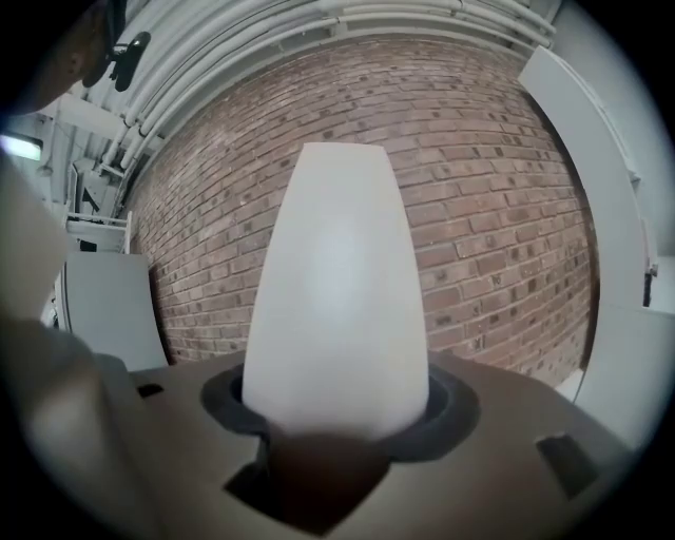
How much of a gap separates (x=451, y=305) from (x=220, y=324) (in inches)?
31.77

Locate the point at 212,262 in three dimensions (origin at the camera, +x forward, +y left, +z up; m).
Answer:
(0.539, 0.495, 0.024)

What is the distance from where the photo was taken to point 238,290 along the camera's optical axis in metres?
0.514

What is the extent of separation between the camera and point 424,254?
39.8 cm

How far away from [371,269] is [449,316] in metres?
0.452

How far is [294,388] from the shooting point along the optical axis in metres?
0.051

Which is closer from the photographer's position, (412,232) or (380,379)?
(380,379)

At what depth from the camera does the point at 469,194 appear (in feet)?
1.200

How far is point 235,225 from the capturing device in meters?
0.515

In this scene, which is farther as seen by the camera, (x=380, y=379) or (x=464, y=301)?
(x=464, y=301)

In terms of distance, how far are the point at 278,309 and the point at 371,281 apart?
42mm

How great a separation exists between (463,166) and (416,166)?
16.1cm

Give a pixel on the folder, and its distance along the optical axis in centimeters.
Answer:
(338, 296), 6.6 centimeters

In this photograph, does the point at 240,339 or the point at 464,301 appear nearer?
the point at 464,301

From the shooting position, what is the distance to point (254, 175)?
499 mm

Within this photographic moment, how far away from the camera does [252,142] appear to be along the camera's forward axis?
0.505 meters

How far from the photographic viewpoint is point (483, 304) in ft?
1.184

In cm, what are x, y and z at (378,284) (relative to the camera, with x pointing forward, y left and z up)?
(6.9, -1.8, -0.7)
